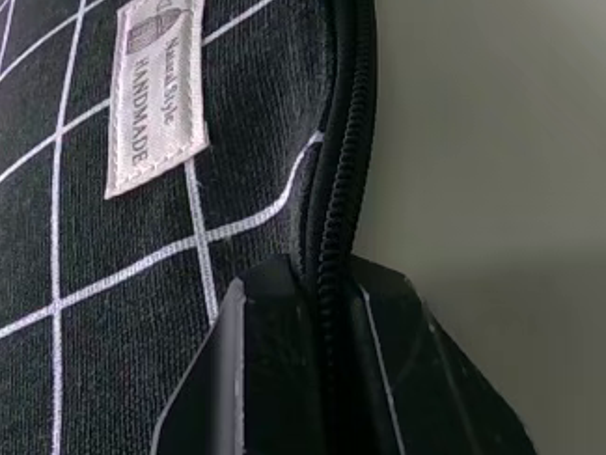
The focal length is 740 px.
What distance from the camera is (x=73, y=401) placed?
0.11 m

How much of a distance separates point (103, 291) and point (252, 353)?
58mm

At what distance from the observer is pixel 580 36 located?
0.11 metres

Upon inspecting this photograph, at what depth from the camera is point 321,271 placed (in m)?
0.09

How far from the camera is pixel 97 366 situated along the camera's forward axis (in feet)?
0.38

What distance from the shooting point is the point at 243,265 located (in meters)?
0.11

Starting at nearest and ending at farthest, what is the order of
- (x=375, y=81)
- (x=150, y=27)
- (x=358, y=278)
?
1. (x=358, y=278)
2. (x=375, y=81)
3. (x=150, y=27)

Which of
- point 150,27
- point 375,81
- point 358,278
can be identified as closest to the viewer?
point 358,278

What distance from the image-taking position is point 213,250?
0.11m

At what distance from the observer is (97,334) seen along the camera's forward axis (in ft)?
0.39

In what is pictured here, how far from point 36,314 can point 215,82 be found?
5.2cm

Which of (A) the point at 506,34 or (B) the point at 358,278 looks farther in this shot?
(A) the point at 506,34

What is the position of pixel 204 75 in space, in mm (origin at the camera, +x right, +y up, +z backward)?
(-18, 27, -132)

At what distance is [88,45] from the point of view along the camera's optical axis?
160mm

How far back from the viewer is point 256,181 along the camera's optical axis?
0.370 feet

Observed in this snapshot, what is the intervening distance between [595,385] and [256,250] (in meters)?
0.05

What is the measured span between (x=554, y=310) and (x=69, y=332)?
0.08 metres

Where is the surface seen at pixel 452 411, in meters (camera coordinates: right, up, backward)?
(0.013, -0.017, -0.067)

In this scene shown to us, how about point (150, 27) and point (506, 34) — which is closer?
point (506, 34)

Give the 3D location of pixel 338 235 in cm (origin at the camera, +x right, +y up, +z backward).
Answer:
(0.4, -0.1, -9.0)

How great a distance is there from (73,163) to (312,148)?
57 mm

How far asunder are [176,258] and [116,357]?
0.02m
